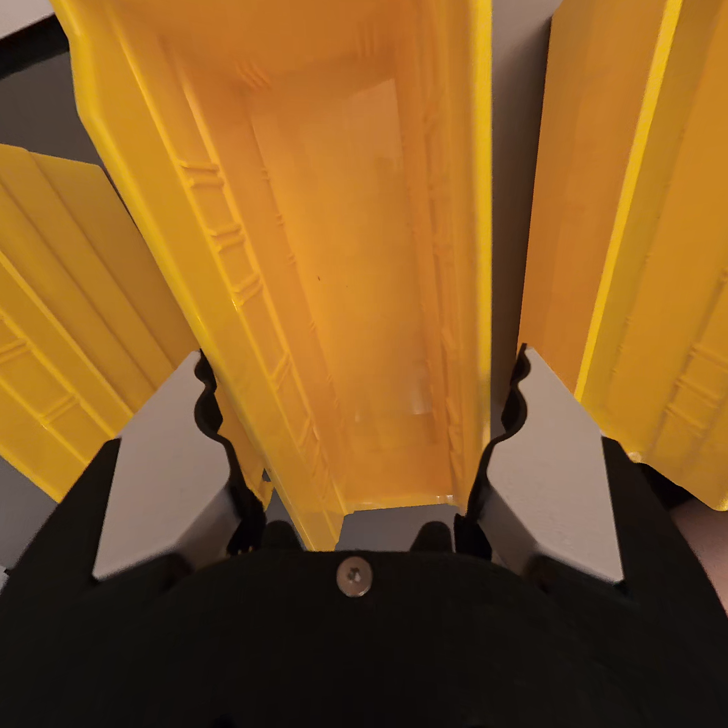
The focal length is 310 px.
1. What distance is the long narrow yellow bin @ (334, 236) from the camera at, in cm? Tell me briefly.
Looks like 18.9cm.
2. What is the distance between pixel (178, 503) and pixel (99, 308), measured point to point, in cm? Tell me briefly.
About 15.7cm apart.
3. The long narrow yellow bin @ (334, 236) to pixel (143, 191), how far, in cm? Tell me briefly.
approx 11.0cm
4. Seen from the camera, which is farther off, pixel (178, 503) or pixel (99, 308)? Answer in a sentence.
Pixel (99, 308), it's more distant.
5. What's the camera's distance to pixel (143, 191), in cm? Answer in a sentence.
I'd say 9.4cm.
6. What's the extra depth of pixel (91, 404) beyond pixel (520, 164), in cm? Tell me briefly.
Around 5.1cm, I think.
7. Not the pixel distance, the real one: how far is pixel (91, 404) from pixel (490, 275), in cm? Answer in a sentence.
They're about 29.6cm apart.
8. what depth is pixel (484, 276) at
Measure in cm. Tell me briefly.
Around 10.5cm.
